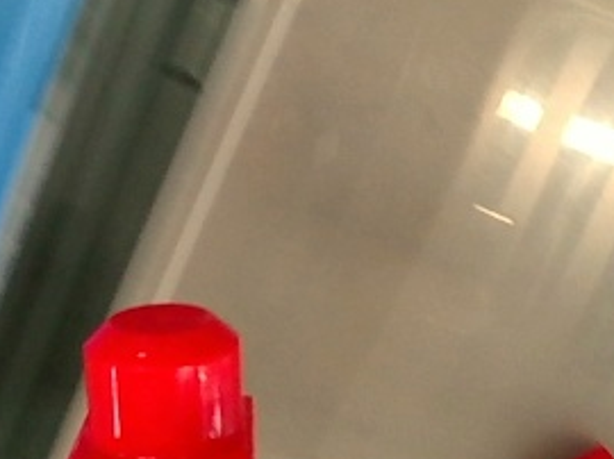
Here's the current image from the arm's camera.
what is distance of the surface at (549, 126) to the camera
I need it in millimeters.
391 millimetres
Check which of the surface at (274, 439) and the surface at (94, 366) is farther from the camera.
the surface at (274, 439)
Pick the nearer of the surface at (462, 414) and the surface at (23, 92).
the surface at (23, 92)
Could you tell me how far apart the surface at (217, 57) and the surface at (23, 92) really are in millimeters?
173 millimetres
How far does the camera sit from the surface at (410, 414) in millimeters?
417 millimetres
